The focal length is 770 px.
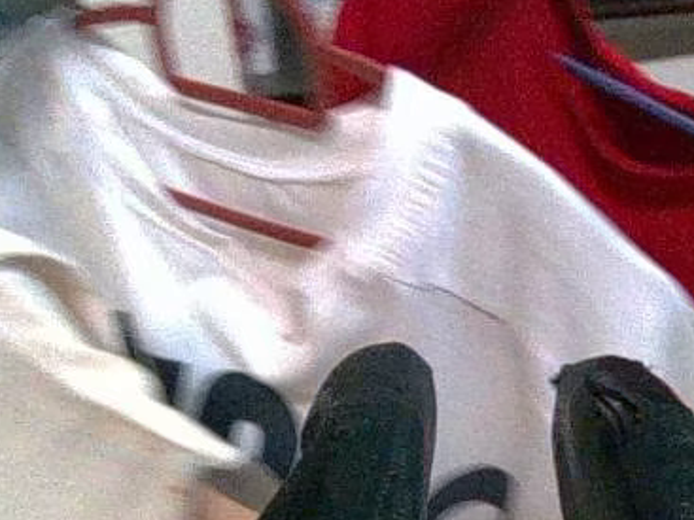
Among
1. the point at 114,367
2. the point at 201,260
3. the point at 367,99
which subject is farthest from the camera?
the point at 201,260

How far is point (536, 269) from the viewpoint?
0.882 ft

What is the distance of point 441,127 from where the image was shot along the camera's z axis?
264 millimetres

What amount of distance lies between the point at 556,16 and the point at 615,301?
17.9cm

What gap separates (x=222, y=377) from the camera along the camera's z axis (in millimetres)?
386

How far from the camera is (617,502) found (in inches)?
2.68

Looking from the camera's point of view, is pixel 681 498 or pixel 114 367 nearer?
pixel 681 498

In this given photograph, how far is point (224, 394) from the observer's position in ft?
1.276

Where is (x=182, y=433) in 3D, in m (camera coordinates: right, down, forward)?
(-0.045, 0.048, 0.214)

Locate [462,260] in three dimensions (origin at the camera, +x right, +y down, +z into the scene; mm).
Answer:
(43, 0, 281)

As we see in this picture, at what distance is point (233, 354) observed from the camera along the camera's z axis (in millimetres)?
376

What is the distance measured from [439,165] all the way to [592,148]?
160mm

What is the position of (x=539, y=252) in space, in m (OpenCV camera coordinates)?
(0.067, -0.003, 0.266)

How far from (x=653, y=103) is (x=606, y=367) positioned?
32.2 centimetres

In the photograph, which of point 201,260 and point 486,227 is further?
point 201,260

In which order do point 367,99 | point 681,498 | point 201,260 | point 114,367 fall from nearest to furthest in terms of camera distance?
point 681,498
point 114,367
point 367,99
point 201,260

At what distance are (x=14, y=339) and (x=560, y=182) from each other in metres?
0.174

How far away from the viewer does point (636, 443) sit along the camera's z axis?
71mm

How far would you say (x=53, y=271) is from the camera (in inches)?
9.13

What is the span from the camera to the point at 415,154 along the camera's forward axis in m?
0.269

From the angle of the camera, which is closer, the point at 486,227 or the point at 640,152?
the point at 486,227

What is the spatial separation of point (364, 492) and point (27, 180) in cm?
36.7

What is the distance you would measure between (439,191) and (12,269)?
0.448 feet
